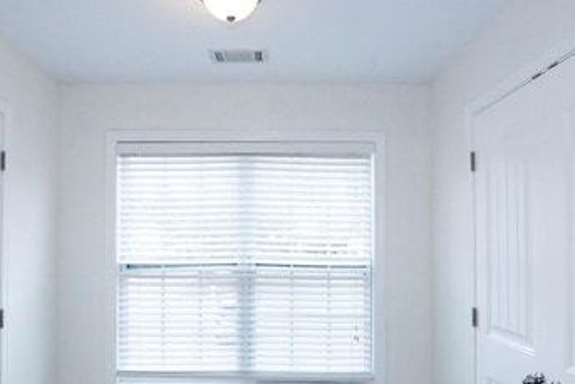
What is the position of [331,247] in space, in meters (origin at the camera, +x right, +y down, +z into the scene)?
(0.29, 0.38, 2.90)

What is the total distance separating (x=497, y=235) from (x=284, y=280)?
1.33 metres

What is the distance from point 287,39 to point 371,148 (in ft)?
3.13

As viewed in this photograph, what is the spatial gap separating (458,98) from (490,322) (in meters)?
1.25

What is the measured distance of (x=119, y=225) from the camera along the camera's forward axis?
2886 millimetres

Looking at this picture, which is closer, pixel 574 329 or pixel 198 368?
pixel 574 329

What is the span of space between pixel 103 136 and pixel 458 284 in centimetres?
239

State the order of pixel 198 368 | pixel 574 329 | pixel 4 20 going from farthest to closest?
pixel 198 368 > pixel 4 20 > pixel 574 329

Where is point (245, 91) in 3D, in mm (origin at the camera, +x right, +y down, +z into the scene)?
(-277, -642, 2962)

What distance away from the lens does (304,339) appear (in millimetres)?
2824

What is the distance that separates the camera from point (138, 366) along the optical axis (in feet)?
9.11

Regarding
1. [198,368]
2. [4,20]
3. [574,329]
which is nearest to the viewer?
[574,329]

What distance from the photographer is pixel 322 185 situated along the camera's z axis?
295 centimetres

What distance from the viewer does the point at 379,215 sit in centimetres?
290

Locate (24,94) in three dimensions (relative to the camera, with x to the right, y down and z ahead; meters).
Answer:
(-1.49, -0.54, 2.53)

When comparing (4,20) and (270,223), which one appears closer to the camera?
(4,20)

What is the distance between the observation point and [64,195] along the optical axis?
2870mm

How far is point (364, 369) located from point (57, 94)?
8.82ft

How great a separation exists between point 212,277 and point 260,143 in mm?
931

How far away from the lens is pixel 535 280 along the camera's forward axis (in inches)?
70.5

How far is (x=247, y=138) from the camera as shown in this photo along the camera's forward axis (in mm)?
2918

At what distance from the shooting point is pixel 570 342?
5.08 ft
